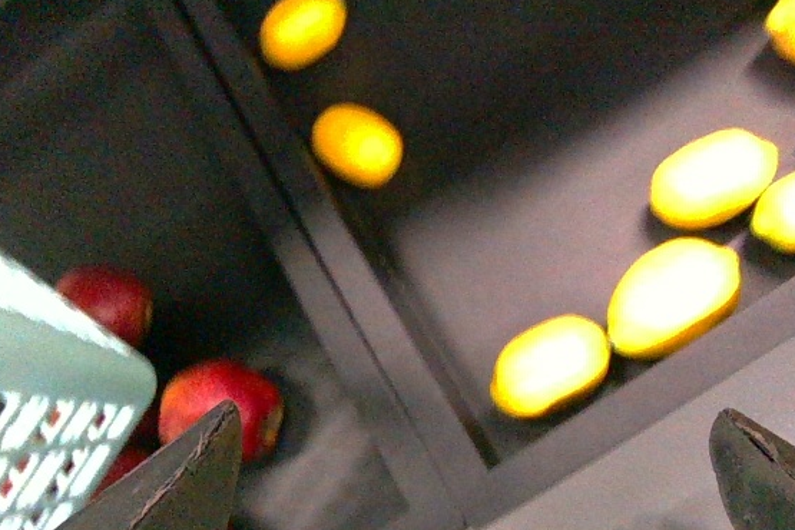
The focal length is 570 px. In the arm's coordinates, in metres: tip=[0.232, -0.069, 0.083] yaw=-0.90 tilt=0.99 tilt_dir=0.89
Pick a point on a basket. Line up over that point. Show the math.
Basket: pixel (42, 391)
Where the gripper would land: (586, 520)
Error right in the image ≈ -0.200 m
Error up in the image ≈ 0.039 m
Image right, in the arm's axes = (cos(yaw), sin(yaw)) = (cos(-0.90), sin(-0.90)) = (0.622, -0.783)
Image up, in the arm's axes = (-sin(yaw), cos(yaw)) = (0.783, 0.622)
Move = error right * image right + error up * image up = -0.200 * (0.622, -0.783) + 0.039 * (0.783, 0.622) = (-0.094, 0.181) m
Goal = tip + move = (0.232, -0.069) + (-0.094, 0.181) = (0.138, 0.112) m
Length of the move = sqrt((-0.094)^2 + 0.181^2) = 0.204 m
Lined up to begin with (within 0.02 m)? 0.204 >= 0.02, so no
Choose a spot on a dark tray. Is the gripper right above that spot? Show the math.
Dark tray: pixel (543, 205)
Where the gripper would land: (586, 520)
Error right in the image ≈ -0.009 m
Error up in the image ≈ 0.225 m
Image right, in the arm's axes = (cos(yaw), sin(yaw)) = (cos(-0.90), sin(-0.90)) = (0.622, -0.783)
Image up, in the arm's axes = (-sin(yaw), cos(yaw)) = (0.783, 0.622)
Move = error right * image right + error up * image up = -0.009 * (0.622, -0.783) + 0.225 * (0.783, 0.622) = (0.171, 0.147) m
Goal = tip + move = (0.232, -0.069) + (0.171, 0.147) = (0.403, 0.078) m
Length of the move = sqrt(0.171^2 + 0.147^2) = 0.225 m
Lined up (within 0.02 m)? 0.225 >= 0.02, so no
